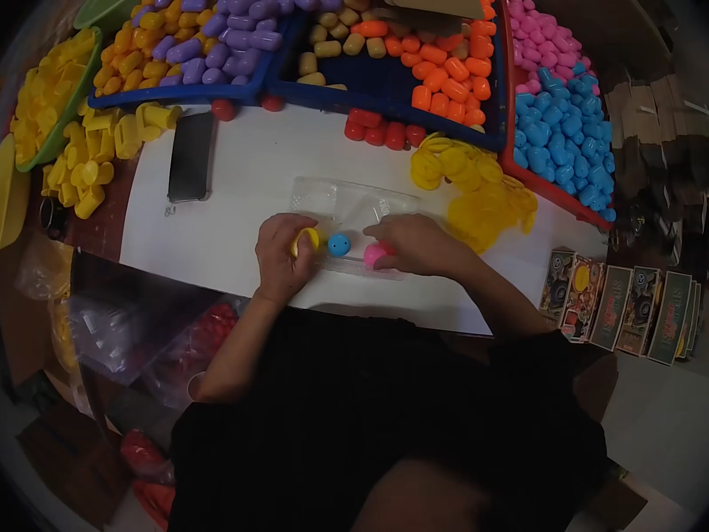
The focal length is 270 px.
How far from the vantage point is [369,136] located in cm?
38.2

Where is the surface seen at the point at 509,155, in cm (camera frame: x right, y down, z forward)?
(24.6, -17.7, 35.9)

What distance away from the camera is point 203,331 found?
95.7cm

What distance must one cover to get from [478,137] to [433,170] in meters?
0.095

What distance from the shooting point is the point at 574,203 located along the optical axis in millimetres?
393

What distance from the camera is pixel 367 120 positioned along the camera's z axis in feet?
1.133

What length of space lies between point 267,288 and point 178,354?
2.880ft

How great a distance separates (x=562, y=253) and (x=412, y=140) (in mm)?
371

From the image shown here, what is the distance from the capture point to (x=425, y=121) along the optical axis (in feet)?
1.197

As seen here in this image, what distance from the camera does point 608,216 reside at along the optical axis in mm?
395

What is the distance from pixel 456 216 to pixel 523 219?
0.153 metres

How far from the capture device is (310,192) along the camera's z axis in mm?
384

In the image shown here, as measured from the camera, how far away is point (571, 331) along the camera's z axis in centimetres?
41.4

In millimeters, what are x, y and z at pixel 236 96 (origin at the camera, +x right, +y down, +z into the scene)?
(-178, -249, 318)

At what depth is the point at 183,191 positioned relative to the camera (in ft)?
1.162

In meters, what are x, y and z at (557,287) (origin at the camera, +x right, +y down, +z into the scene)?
(0.405, 0.045, 0.436)

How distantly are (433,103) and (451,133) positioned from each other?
0.229ft
